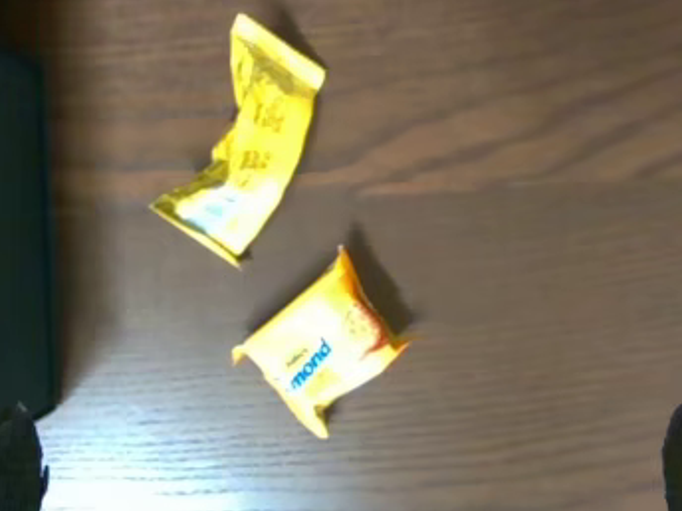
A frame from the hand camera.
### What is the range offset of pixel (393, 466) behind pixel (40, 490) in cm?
Roughly 23.2 cm

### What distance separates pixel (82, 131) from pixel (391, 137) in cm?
Roughly 16.2 cm

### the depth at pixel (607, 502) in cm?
Roughly 33.1 cm

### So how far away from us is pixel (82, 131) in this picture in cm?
Roughly 33.4 cm

